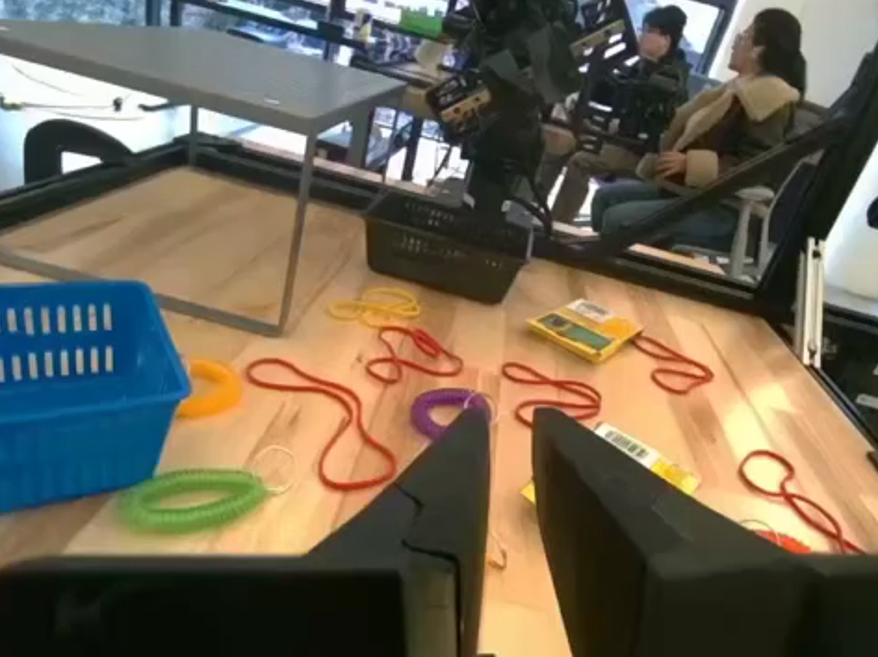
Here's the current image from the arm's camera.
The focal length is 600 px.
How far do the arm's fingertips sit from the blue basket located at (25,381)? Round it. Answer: 31 centimeters.
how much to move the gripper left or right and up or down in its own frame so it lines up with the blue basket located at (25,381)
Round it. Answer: Left by 24 centimeters, down by 8 centimeters.
